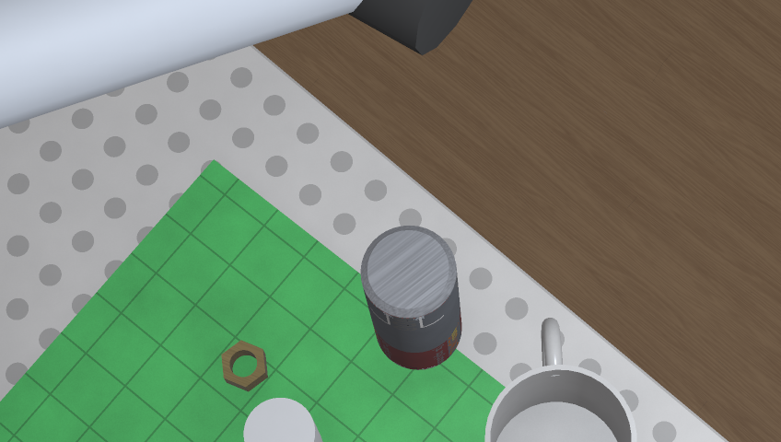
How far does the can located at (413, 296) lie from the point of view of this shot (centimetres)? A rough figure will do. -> 104
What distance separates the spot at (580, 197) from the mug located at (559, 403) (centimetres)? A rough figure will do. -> 88
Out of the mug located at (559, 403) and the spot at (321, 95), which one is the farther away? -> spot at (321, 95)
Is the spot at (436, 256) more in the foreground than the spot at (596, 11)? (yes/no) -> Yes.
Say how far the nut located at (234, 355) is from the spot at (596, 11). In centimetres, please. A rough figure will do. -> 101
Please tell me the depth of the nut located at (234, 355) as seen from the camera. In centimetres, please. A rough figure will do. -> 117
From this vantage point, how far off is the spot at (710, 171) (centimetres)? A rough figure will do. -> 201
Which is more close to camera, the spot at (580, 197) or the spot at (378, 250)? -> spot at (378, 250)
